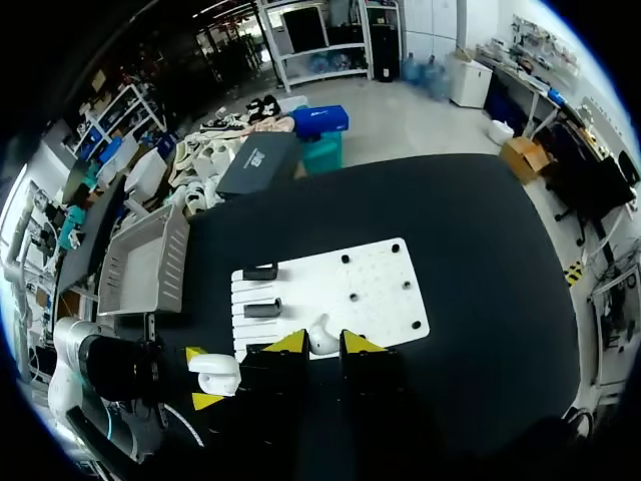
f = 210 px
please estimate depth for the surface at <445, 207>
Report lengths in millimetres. Looks like 343 millimetres.
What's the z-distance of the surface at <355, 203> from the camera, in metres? 0.375 metres.
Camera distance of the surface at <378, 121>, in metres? 1.682 metres, roughly.
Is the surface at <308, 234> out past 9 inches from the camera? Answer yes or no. Yes
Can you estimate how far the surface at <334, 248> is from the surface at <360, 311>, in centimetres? Roughly 11.2 centimetres.
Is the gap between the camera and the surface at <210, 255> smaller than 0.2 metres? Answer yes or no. No
